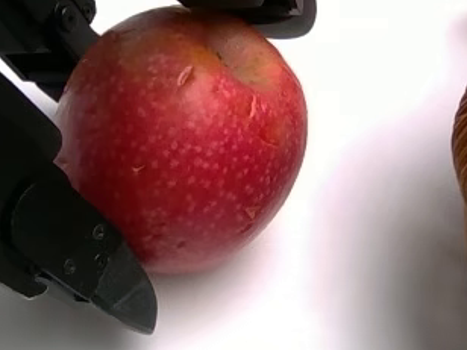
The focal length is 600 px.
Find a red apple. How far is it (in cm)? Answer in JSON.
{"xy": [187, 138], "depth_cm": 12.3}
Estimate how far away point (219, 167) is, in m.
0.13
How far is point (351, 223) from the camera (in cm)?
18.3
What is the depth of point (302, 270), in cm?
16.9
